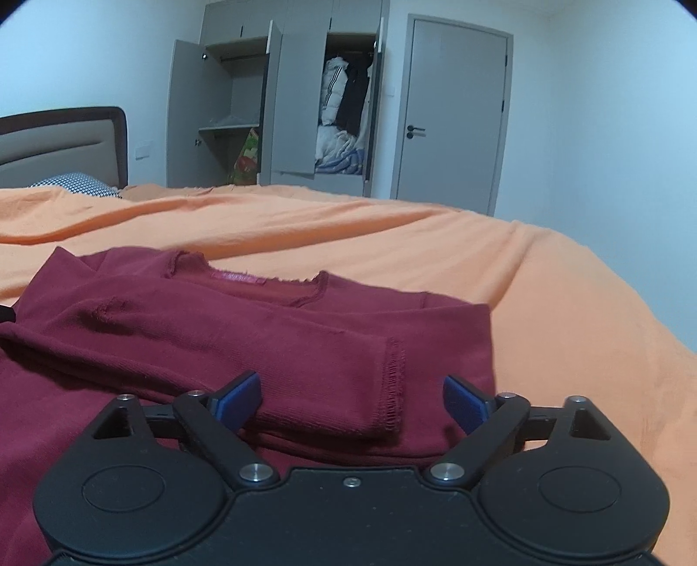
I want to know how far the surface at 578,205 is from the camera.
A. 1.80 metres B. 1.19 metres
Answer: A
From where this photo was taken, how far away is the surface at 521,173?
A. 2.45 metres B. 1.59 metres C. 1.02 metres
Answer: A
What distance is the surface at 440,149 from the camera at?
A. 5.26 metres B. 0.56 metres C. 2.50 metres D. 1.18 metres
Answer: C
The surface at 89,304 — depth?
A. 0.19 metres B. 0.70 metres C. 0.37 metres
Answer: A
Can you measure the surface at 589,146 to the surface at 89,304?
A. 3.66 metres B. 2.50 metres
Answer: B
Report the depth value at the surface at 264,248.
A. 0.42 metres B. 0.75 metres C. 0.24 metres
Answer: A
